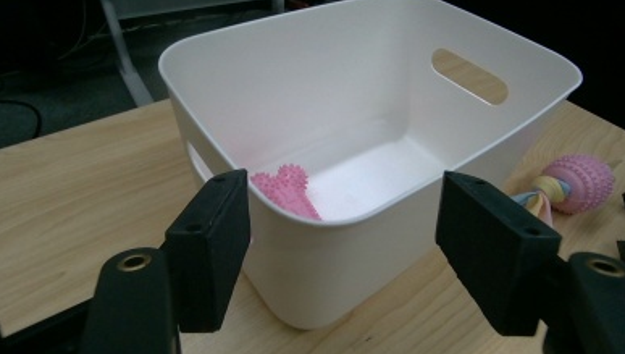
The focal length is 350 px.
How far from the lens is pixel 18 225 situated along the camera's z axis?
0.963 feet

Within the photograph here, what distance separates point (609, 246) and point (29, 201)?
1.760 ft

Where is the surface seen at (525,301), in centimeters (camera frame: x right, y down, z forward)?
(4.4, 2.6, 7.2)

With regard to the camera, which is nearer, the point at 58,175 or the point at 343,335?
the point at 343,335

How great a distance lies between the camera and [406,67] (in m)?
0.368

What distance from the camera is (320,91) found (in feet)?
1.125

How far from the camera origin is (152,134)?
381mm

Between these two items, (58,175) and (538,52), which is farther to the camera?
(58,175)

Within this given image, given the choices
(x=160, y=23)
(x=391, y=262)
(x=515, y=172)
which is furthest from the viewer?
(x=160, y=23)

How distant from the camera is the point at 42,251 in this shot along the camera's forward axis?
0.917ft

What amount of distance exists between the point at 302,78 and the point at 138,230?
0.197 metres

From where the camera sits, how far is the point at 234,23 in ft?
6.586

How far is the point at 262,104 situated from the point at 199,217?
0.804ft

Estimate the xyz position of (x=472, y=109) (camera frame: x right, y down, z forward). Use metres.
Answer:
(0.151, -0.064, 0.331)

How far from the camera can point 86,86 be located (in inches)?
58.43

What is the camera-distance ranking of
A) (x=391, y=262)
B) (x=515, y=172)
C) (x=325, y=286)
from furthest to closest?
(x=515, y=172) → (x=391, y=262) → (x=325, y=286)

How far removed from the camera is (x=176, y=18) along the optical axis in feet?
6.250

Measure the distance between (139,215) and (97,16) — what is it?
5.749 ft

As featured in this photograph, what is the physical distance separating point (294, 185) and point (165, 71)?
0.140 meters

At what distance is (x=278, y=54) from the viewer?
288mm

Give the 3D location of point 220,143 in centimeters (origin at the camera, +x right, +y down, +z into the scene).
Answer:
(-7.9, -2.9, 30.0)

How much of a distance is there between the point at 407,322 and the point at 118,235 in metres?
0.246
